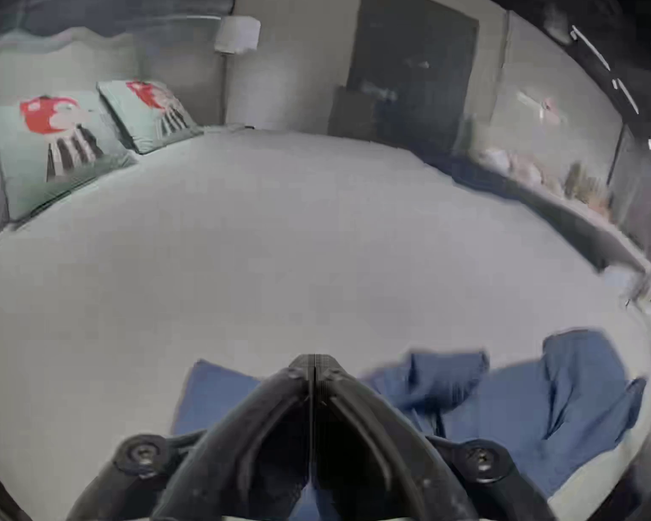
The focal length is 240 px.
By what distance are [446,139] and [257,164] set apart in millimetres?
2909

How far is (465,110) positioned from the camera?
228.4 cm

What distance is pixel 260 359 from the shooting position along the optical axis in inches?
6.20

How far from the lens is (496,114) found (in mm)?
2232

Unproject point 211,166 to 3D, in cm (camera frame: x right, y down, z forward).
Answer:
(-28.1, -23.4, 53.0)

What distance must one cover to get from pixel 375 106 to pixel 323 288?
1.886 metres

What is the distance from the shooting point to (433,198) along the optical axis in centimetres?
47.3

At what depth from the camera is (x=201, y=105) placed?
175.8cm

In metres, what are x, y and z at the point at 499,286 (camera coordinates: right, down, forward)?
(0.219, 0.033, 0.254)

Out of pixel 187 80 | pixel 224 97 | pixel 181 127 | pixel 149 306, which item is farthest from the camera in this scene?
pixel 224 97

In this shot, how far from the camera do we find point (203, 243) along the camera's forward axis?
0.266 metres

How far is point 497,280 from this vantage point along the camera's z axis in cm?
26.5

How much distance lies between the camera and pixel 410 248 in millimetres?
300

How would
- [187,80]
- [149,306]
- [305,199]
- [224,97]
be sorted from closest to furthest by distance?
[149,306] < [305,199] < [187,80] < [224,97]

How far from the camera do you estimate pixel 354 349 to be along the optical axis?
17.2cm

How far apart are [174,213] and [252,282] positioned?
21.2 cm

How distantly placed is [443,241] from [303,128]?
2664mm

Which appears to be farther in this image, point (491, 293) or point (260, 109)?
point (260, 109)

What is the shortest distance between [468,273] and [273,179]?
15.34 inches

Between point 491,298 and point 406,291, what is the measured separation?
0.112 meters

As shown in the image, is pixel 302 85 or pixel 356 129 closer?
pixel 356 129

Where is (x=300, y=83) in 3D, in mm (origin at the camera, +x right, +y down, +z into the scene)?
(-256, -1940, 2188)

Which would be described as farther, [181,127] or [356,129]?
[356,129]
